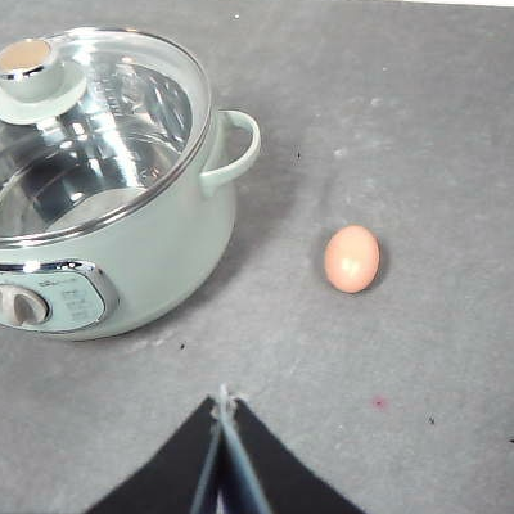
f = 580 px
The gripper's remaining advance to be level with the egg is 31.3 cm.
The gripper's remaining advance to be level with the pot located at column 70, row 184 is 42.2 cm.
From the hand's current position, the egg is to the right.
